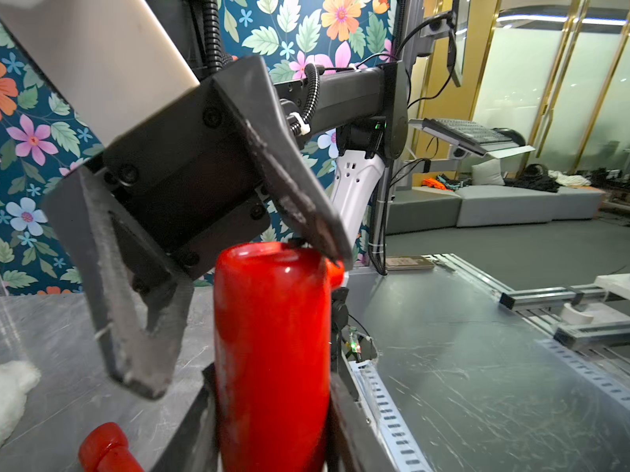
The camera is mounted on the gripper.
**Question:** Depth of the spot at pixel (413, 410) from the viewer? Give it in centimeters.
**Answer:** Roughly 42 centimeters.

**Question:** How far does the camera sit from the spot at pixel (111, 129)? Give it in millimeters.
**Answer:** Roughly 99 millimeters.

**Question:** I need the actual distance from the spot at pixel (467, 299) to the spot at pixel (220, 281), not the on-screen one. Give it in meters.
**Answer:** Roughly 0.80 meters.

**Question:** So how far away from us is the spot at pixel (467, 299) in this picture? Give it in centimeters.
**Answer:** Roughly 74 centimeters.

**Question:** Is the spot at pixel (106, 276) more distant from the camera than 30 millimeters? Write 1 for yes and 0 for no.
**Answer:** 1

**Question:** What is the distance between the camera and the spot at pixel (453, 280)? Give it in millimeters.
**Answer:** Roughly 826 millimeters.

